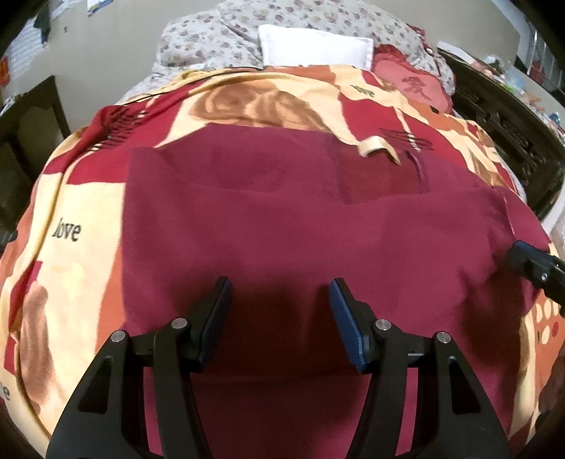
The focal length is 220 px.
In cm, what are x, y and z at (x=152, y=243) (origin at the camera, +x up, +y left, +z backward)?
(-0.8, 8.0, -11.9)

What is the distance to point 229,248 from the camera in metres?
0.128

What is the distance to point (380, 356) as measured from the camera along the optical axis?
0.063 m

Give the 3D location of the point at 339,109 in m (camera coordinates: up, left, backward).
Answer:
(0.204, -0.101, -0.314)

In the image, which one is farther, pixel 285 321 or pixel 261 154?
pixel 261 154

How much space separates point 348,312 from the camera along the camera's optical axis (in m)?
0.088

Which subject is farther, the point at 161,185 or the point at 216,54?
the point at 216,54

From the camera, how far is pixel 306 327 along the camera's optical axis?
118mm

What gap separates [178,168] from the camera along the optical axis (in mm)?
152

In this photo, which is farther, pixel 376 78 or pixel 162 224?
pixel 376 78

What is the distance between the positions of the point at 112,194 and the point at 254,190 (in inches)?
5.45

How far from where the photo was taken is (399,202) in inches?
6.63

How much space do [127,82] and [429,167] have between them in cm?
140.4

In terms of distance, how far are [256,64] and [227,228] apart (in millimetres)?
711

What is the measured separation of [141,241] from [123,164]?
0.399 feet

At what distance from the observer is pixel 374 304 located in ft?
0.421

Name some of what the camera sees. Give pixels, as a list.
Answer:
- floral patchwork blanket (71,212)

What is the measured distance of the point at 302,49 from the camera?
51.7 centimetres
